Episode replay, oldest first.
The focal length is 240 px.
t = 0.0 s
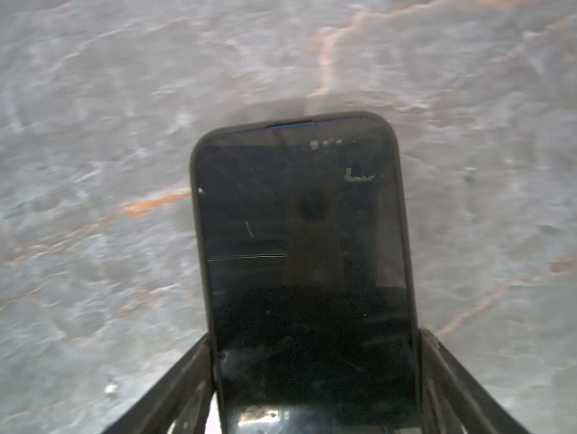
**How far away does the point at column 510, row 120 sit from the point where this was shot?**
7.9 centimeters.

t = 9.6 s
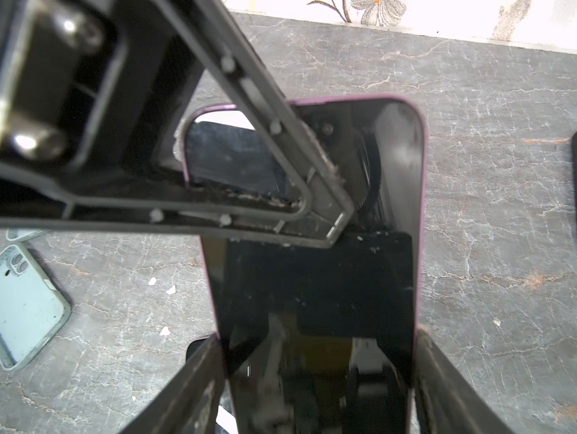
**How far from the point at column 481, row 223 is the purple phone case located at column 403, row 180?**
25.3 centimeters.

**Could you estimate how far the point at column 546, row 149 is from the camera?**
26.5 centimeters.

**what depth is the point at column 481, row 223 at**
25.2 centimeters.

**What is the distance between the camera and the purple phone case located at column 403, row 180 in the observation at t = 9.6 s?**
7.6 centimeters.

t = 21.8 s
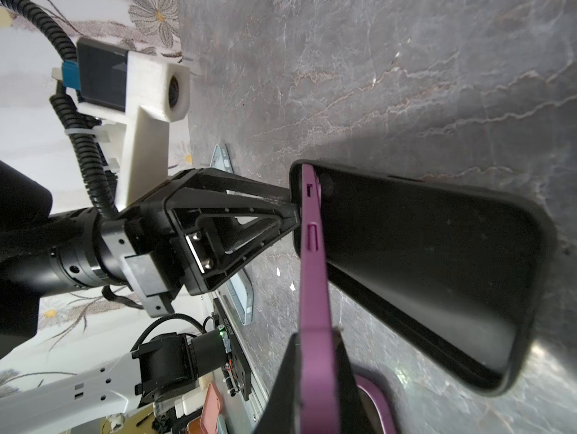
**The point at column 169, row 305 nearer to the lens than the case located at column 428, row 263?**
No.

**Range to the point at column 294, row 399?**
6.4 centimeters.

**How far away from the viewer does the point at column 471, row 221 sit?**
8.6 centimeters.

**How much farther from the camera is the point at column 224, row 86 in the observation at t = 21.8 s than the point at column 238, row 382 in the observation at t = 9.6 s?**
23.4 centimeters.

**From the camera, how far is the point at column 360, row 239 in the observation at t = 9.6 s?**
8.2 centimeters.

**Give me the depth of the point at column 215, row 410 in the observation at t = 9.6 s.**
9.6 centimeters.

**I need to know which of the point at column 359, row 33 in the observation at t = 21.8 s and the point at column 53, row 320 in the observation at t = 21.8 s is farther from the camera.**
The point at column 53, row 320 in the observation at t = 21.8 s.

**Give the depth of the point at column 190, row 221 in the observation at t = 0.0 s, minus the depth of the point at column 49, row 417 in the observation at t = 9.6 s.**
-19.2 centimeters.

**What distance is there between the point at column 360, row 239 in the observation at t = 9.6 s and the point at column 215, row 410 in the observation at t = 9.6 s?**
7.9 centimeters.

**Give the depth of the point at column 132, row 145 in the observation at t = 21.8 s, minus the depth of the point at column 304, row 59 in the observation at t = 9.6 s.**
-27.2 centimeters.

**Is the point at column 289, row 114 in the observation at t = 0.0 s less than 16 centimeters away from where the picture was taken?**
Yes.

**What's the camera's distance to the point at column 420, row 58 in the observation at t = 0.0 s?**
8.2 centimeters.

